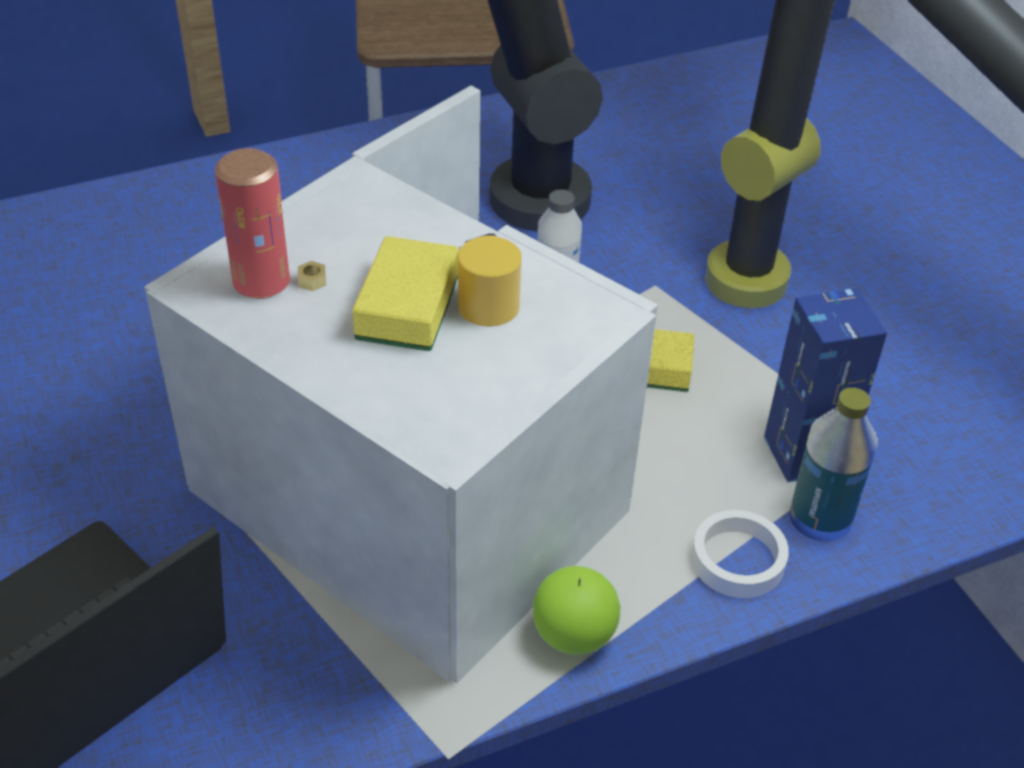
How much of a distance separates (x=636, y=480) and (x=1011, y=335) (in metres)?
0.54

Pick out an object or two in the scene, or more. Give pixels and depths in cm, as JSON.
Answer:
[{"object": "nut", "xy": [312, 276], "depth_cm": 123.1}]

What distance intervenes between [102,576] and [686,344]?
692 millimetres

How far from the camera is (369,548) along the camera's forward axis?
121.8cm

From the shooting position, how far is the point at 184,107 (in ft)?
10.95

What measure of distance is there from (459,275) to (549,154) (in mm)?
558

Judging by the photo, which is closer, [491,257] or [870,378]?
[491,257]

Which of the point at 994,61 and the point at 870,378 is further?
the point at 870,378

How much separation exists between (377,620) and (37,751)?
325mm

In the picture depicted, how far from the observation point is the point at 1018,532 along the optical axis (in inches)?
55.60

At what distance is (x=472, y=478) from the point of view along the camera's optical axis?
108.1cm

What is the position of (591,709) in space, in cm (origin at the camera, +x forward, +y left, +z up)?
(126.5, -7.5, -30.8)

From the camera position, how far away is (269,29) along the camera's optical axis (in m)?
3.62

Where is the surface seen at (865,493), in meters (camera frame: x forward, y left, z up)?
(1.446, -0.382, -0.118)

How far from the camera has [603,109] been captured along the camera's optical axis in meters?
1.97

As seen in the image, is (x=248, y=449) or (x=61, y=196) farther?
(x=61, y=196)

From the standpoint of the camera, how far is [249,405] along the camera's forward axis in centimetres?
121.8

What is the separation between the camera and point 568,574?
126.3cm
